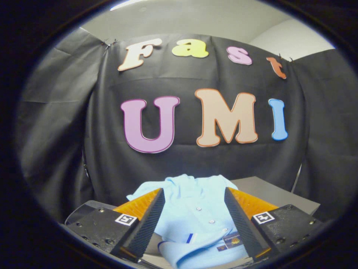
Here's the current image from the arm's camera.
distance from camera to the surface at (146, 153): 55.7 centimeters.
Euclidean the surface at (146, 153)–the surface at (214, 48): 79.2 centimeters.
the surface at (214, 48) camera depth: 54.4 centimeters.
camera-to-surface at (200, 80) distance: 53.5 centimeters.
